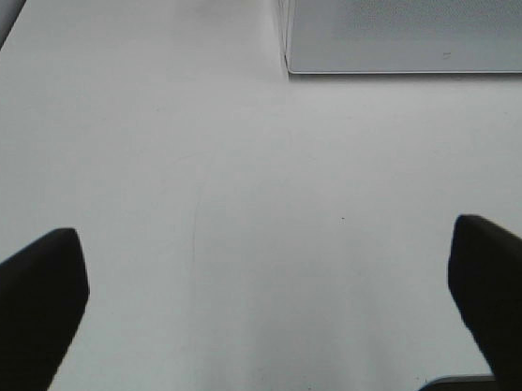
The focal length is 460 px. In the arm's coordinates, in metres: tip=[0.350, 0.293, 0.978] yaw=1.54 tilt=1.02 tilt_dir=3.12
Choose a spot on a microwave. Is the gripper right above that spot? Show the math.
Microwave: pixel (359, 13)
Going straight down, the gripper lands: below the picture
Gap right in the picture ≈ 0.095 m
Gap up in the picture ≈ 0.362 m
Picture right, in the arm's axes = (cos(yaw), sin(yaw)) = (cos(1.54), sin(1.54)) = (0.031, 1.000)
Picture up, in the arm's axes = (-sin(yaw), cos(yaw)) = (-1.000, 0.031)
Move = gap right × picture right + gap up × picture up = 0.095 × (0.031, 1.000) + 0.362 × (-1.000, 0.031) = (-0.359, 0.106) m
Goal = tip + move = (0.350, 0.293) + (-0.359, 0.106) = (-0.009, 0.399) m
Distance to move = √((-0.359)² + 0.106²) = 0.374 m
Lined up (within 0.02 m)? 0.374 ≥ 0.02, so no
